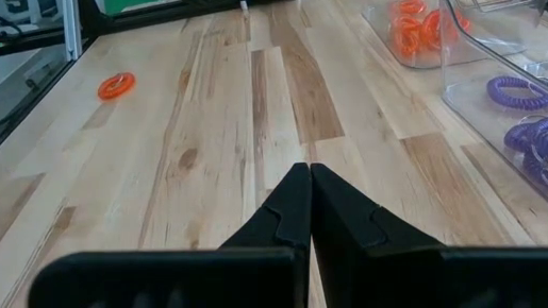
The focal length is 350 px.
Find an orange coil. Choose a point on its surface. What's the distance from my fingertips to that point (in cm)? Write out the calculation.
Where the fingertips would meet: at (312, 177), depth ≈ 10.9 cm
Orange coil: at (117, 85), depth ≈ 50.1 cm
Forward = object depth - fingertip depth = 50.1 - 10.9 = 39.2 cm
Right of the fingertips ≈ -24.6 cm
Down from the fingertips ≈ -6.6 cm
Total distance = √(forward² + right² + down²) = √(39.2² + (-24.6)² + (-6.6)²) = 46.7 cm
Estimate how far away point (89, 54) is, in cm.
66.2
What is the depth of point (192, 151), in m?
0.355
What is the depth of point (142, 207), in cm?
30.0
